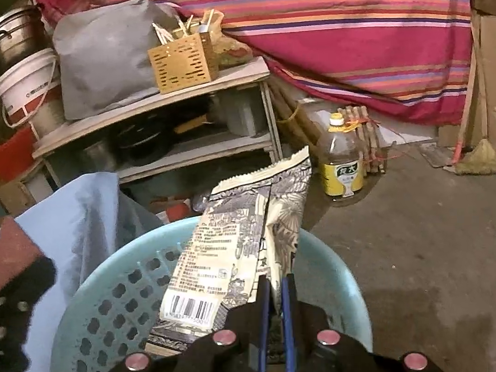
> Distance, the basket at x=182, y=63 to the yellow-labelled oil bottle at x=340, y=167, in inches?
23.6 inches
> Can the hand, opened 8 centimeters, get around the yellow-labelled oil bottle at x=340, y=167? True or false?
false
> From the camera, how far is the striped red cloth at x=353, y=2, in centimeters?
78.6 centimeters
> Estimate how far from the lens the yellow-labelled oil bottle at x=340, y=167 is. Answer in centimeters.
93.4 centimeters
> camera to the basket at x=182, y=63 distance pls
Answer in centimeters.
60.2 centimeters
